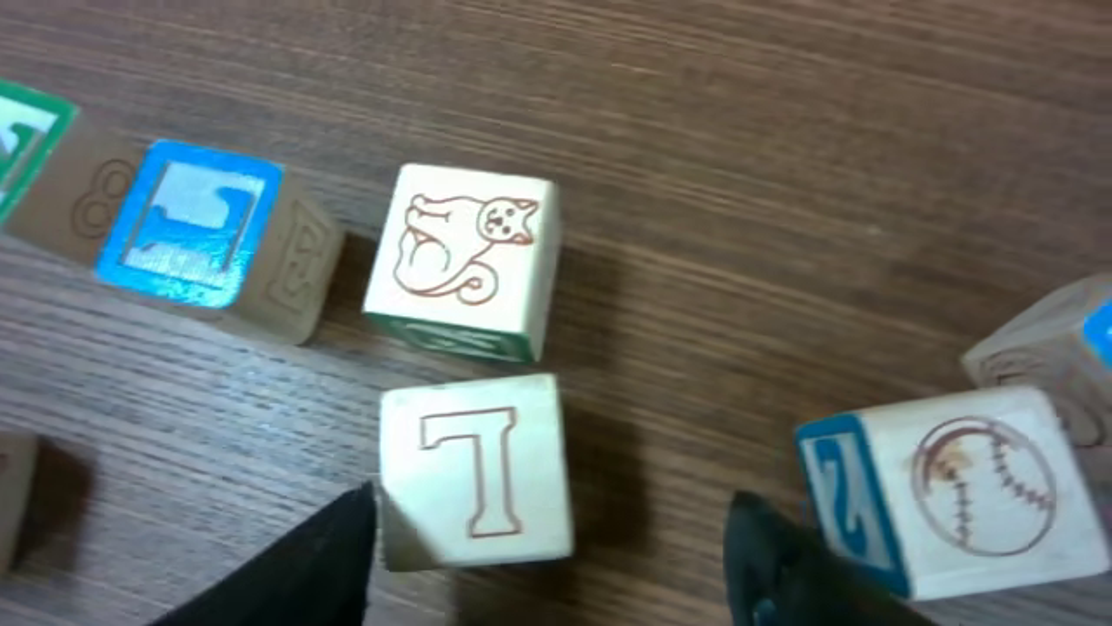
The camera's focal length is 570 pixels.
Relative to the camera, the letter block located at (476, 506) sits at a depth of 8.9cm.
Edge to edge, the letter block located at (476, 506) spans 2.9cm.
